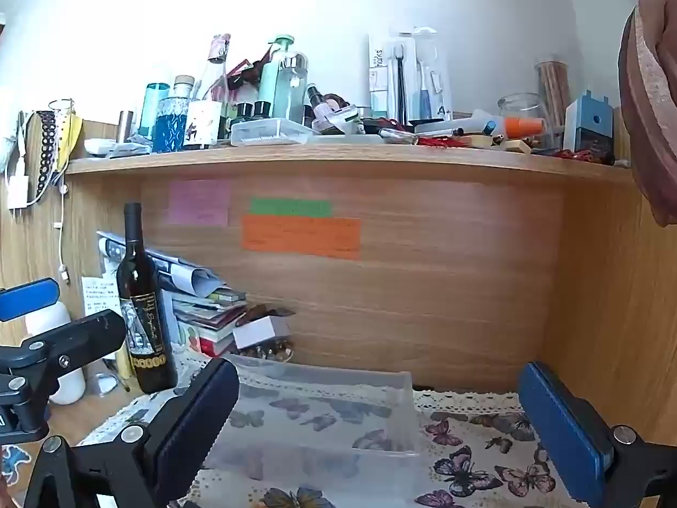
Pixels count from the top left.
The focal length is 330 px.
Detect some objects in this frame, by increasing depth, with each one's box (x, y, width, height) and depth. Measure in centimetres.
1. clear plastic bin: [230, 118, 84, 28]; 26.6 cm
2. white plastic bottle: [415, 109, 131, 31]; 28.6 cm
3. blue glass bottle: [152, 75, 42, 78]; 33.5 cm
4. clear plastic bin: [203, 355, 221, 144]; 39.7 cm
5. blue glass bottle: [137, 82, 33, 57]; 39.9 cm
6. dark wine bottle: [116, 203, 61, 191]; 39.9 cm
7. stack of books: [163, 287, 84, 70]; 45.6 cm
8. small white box: [233, 316, 57, 34]; 49.0 cm
9. orange sticky note: [242, 213, 119, 46]; 52.3 cm

